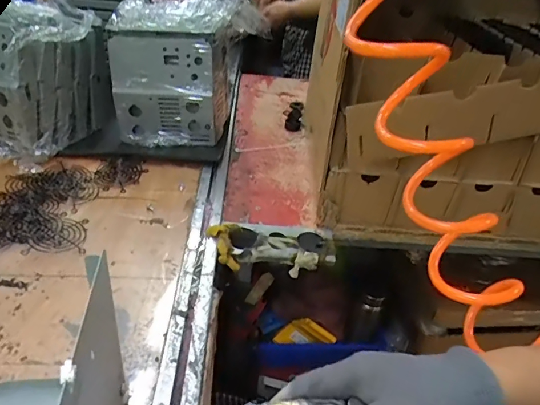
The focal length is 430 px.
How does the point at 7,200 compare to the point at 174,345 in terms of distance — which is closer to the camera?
the point at 174,345

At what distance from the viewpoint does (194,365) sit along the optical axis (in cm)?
40.2

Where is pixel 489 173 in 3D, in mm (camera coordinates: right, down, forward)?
(279, -37, 552)

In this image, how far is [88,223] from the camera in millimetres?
546

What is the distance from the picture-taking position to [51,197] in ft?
1.886

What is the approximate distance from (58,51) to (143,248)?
12.35 inches

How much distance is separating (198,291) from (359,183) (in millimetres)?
243

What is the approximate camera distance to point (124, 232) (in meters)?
0.539

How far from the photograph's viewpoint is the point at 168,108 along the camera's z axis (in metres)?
0.653

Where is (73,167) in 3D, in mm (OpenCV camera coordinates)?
(-285, -51, 631)

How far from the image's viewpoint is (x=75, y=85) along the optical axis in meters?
0.652

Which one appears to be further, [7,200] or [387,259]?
[387,259]

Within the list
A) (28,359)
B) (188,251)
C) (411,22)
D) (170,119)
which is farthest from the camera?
(170,119)

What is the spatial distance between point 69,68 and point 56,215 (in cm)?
22.7

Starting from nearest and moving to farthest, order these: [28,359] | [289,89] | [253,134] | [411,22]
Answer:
[28,359], [411,22], [253,134], [289,89]

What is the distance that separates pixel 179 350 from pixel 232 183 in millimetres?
284

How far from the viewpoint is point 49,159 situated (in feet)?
2.087

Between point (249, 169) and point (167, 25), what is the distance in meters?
0.233

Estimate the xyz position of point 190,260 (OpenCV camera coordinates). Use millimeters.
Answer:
(-92, 68, 504)

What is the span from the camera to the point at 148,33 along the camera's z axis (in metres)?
0.595

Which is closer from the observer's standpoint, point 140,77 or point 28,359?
point 28,359

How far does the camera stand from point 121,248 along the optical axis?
0.517m

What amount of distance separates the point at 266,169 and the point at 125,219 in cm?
23.1
